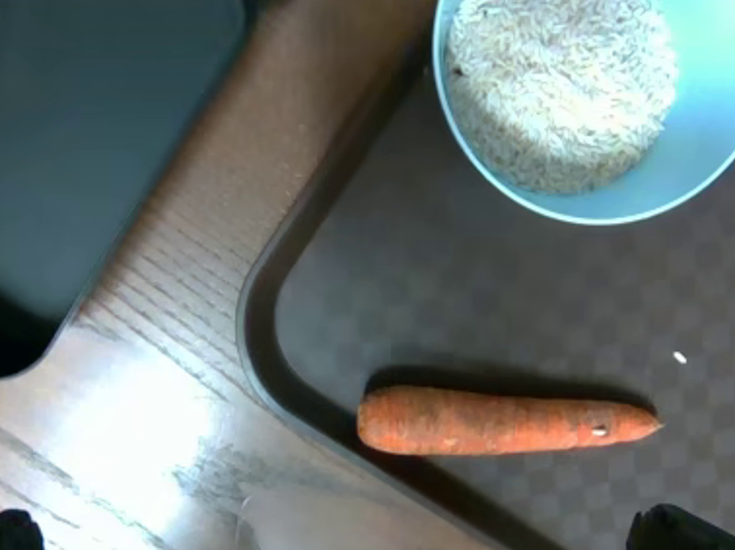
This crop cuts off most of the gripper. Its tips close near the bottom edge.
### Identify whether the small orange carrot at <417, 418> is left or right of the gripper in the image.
Pretty sure it's right.

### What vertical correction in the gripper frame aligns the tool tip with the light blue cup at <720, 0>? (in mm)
The up/down move of the end effector in its own frame that lines it up with the light blue cup at <720, 0> is 76 mm up.

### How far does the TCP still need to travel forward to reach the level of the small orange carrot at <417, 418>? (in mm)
Estimated 138 mm.

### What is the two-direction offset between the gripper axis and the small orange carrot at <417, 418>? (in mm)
Move the gripper 34 mm to the right and 74 mm down.

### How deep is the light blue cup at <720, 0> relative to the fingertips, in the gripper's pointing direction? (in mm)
183 mm more.

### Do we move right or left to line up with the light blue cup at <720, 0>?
Right for the light blue cup at <720, 0>.

